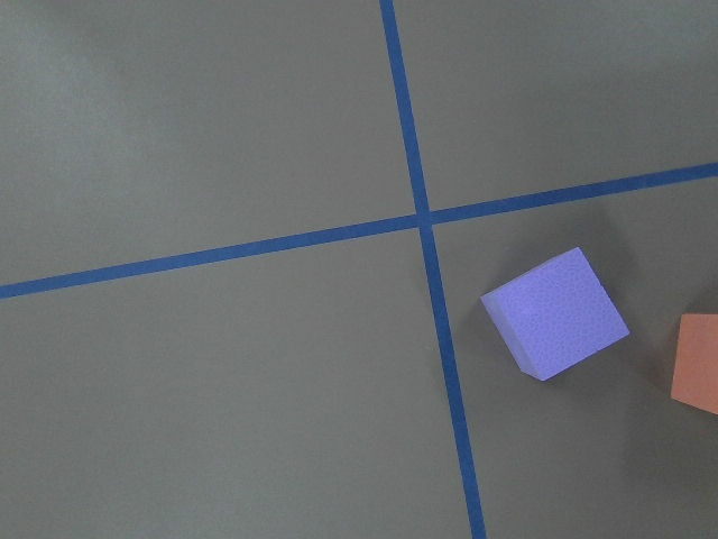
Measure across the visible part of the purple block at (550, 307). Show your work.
Real size ≈ 6.3 cm
Opposite edges: (530, 270), (580, 362)
Size in the image = sqrt((580 - 530)^2 + (362 - 270)^2) = 105 px
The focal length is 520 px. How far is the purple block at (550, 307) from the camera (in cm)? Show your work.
Depth = focal length * real size / size in the image = 520 * 6.3 / 105 = 31.2 cm
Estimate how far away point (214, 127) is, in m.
0.405
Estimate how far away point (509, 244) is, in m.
0.383
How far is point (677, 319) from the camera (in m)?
0.372
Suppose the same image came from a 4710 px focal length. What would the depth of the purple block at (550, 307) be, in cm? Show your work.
Depth = focal length * real size / size in the image = 4710 * 6.3 / 105 = 282.6 cm
